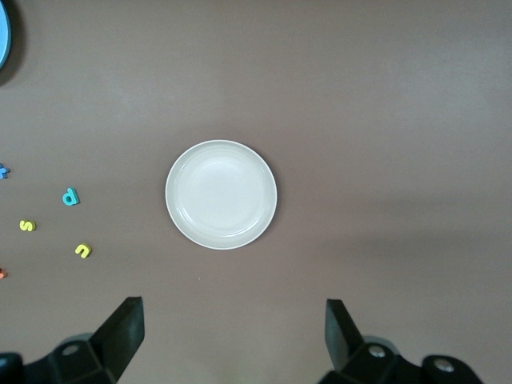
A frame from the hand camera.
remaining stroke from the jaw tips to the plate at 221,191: 0.406 m
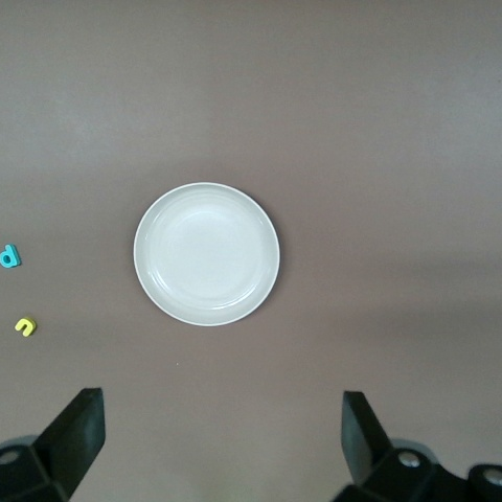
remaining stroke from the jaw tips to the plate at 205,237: 0.405 m
